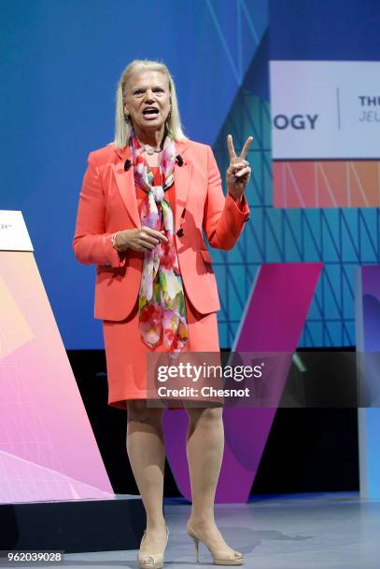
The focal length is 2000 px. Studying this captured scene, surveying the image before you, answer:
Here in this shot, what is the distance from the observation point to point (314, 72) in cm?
1039

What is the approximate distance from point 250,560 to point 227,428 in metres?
4.52

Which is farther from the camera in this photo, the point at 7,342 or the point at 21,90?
the point at 21,90

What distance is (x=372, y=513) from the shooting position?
8.59m

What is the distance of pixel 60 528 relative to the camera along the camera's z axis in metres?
6.07

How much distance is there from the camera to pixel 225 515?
8922 mm

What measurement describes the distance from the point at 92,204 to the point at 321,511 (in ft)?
11.4

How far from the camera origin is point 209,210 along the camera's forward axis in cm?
590

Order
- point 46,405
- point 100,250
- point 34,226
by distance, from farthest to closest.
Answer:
1. point 34,226
2. point 46,405
3. point 100,250

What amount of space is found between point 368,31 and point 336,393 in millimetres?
4009

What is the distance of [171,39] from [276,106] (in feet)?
2.34

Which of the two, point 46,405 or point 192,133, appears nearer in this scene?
point 46,405

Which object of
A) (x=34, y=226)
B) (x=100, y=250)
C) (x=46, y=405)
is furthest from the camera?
(x=34, y=226)

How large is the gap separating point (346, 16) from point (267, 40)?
1.63 feet

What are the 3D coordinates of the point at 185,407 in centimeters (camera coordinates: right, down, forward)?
(-1, 34, 559)

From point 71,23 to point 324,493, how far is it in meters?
2.89

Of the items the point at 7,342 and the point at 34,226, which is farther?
the point at 34,226

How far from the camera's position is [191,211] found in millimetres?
5703

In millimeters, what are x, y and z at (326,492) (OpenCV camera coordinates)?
(742, 1131, 10883)

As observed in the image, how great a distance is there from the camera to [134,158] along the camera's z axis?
5.76 meters

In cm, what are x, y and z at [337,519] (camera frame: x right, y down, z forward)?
(60, 96, 816)

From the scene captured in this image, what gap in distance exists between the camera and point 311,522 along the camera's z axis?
7.98m

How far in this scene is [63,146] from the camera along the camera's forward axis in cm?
968
